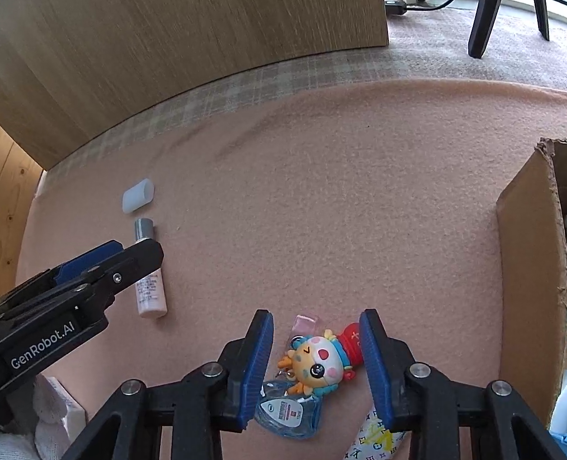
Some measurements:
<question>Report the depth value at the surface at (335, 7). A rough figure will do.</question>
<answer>168 mm</answer>
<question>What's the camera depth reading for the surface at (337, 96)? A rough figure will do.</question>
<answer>178 mm</answer>
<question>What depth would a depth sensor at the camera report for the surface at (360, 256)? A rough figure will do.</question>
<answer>144 mm</answer>
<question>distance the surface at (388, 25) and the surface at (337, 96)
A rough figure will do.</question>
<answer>126 mm</answer>
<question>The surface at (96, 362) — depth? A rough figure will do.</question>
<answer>187 mm</answer>
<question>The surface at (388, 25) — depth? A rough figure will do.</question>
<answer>203 mm</answer>
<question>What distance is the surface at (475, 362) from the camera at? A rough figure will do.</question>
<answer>105 mm</answer>
